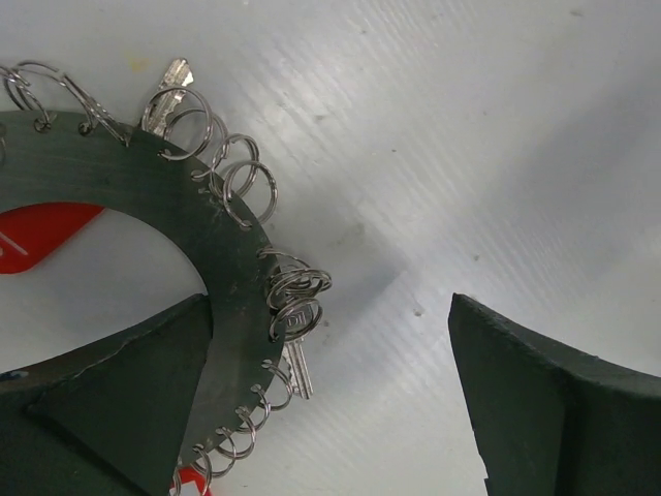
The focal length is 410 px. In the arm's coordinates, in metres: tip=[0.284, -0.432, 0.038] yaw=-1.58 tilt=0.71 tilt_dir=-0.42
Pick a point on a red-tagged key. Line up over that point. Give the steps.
Red-tagged key: pixel (33, 231)
Going straight down, the gripper lands at: (322, 291)
Gap right in the picture ≈ -0.094 m
Gap up in the picture ≈ 0.029 m
Picture right, in the arm's axes = (cos(yaw), sin(yaw)) = (cos(-1.58), sin(-1.58)) = (-0.009, -1.000)
Picture up, in the arm's axes = (-sin(yaw), cos(yaw)) = (1.000, -0.009)
Move = gap right · picture right + gap up · picture up = -0.094 · (-0.009, -1.000) + 0.029 · (1.000, -0.009) = (0.030, 0.094) m
Goal = tip + move = (0.284, -0.432) + (0.030, 0.094) = (0.314, -0.338) m
Length of the move = √(0.030² + 0.094²) = 0.099 m
Lined up already (within 0.02 m)? 0.099 ≥ 0.02, so no
